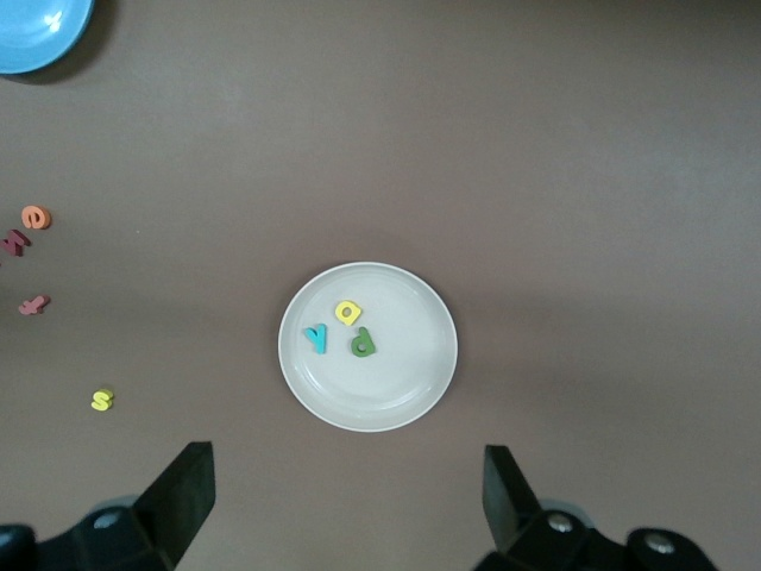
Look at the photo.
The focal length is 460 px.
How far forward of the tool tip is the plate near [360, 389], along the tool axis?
36.9 centimetres
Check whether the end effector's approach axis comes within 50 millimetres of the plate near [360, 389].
no
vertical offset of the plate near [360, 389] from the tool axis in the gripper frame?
down: 10.4 centimetres
